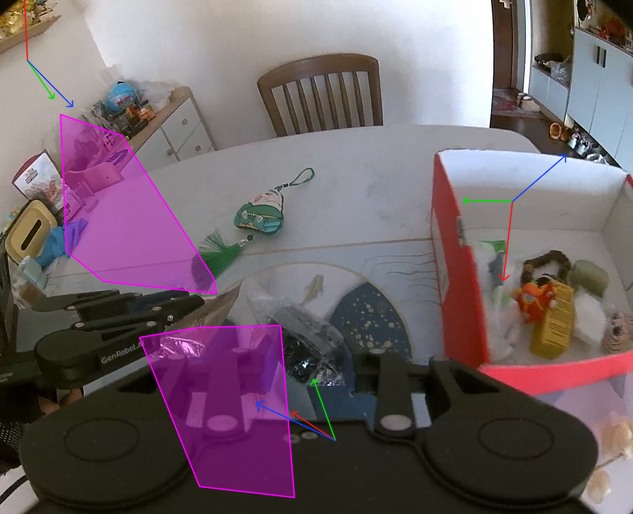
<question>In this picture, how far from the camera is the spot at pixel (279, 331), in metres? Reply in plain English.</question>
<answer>It's about 0.136 m away.</answer>
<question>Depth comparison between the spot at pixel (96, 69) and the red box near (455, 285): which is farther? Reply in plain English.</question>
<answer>The more distant is the spot at pixel (96, 69).</answer>
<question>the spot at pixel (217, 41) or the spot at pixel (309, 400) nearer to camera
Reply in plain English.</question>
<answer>The spot at pixel (309, 400) is nearer.</answer>
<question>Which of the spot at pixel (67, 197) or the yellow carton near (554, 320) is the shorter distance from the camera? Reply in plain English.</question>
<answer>The yellow carton near (554, 320), by the look of it.</answer>
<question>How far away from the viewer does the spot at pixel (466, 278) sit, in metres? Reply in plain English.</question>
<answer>The camera is 0.184 m from the spot at pixel (466, 278).</answer>
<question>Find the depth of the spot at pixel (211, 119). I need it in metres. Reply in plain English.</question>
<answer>Approximately 1.166 m.</answer>
